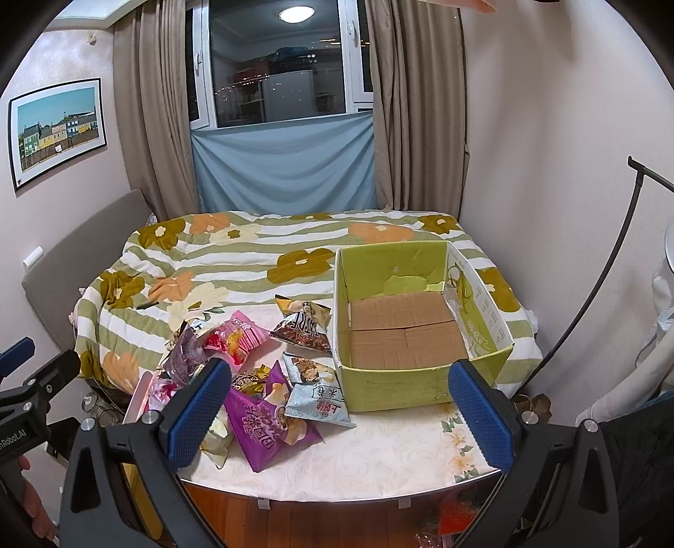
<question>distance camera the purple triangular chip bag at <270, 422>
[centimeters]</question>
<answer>28 centimeters</answer>
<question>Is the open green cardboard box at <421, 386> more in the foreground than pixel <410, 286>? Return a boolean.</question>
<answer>True</answer>
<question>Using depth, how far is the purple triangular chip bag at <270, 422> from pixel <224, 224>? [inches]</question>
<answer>52 inches</answer>
